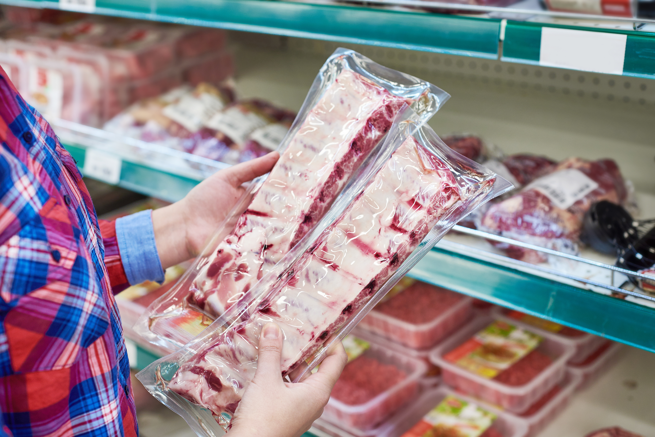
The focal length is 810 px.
Give me the direct distance from the blue denim cuff seen at [139, 248] to the plastic meat tray seen at [496, 388].
(a) 16.5 in
(b) 23.5 in
Answer: b
Tell me how far into the scene the blue denim cuff seen at [139, 248] sits, measured from the camera.
(a) 41.3 in
(b) 72.0 in
(c) 23.7 in
Answer: a
Say which is more distant from the camera: the blurred meat package seen at [555, 207] or the vacuum-sealed meat package seen at [292, 188].
(a) the vacuum-sealed meat package
(b) the blurred meat package
Answer: b
